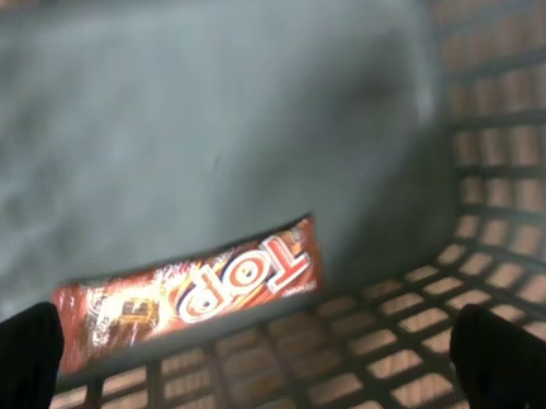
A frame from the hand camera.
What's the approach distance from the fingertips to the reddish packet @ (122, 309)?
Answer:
Something like 4.9 in.
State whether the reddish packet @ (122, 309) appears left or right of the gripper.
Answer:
Left, no doubt.
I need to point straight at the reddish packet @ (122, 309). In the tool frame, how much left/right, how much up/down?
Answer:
Shift 3.2 in to the left and 4.5 in down.
